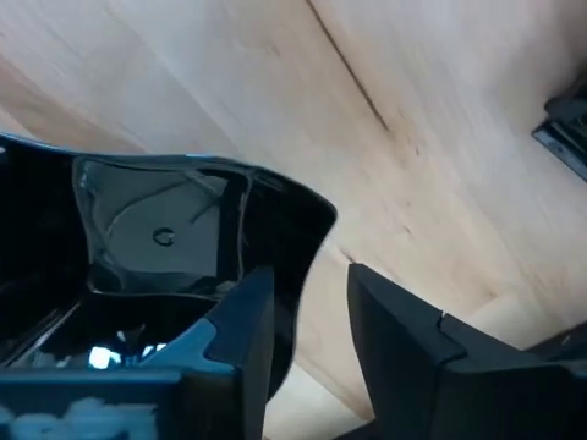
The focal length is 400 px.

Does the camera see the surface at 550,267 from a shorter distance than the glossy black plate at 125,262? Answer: no
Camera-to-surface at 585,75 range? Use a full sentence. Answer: The depth of the surface at 585,75 is 10.9 cm.
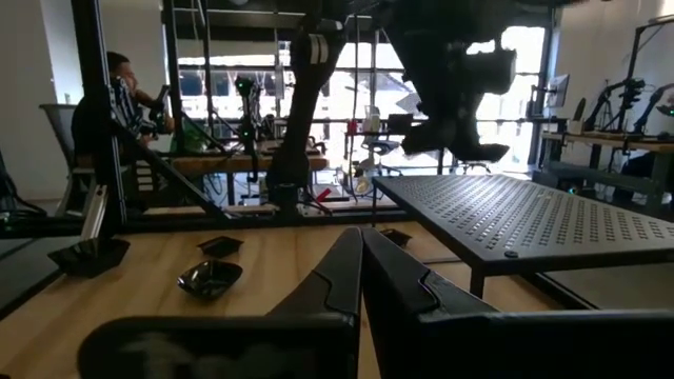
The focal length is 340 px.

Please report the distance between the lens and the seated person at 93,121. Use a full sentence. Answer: Seen from the camera, the seated person at 93,121 lies at a depth of 66.0 cm.
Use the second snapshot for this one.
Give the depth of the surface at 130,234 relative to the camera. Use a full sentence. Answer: The distance between the lens and the surface at 130,234 is 72.1 cm.
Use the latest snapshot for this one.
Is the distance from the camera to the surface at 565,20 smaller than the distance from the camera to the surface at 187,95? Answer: no
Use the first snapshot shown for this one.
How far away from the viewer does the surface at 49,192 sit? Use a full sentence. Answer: The distance from the camera to the surface at 49,192 is 10.2 cm.
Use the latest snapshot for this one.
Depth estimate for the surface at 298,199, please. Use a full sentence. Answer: The range from the camera to the surface at 298,199 is 79.2 cm.
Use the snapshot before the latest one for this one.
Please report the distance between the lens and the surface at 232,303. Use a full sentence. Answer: In camera coordinates, the surface at 232,303 has a depth of 8.0 cm.
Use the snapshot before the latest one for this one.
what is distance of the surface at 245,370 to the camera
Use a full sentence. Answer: The surface at 245,370 sits 6.3 cm from the camera.
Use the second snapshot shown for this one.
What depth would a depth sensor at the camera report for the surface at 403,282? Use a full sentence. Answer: Measured from the camera, the surface at 403,282 is 7.0 cm away.
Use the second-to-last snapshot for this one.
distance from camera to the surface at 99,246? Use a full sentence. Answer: The distance between the lens and the surface at 99,246 is 11.2 cm.
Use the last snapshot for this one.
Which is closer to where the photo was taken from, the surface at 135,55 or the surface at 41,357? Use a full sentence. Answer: Measured from the camera, the closer of the surface at 135,55 and the surface at 41,357 is the surface at 41,357.
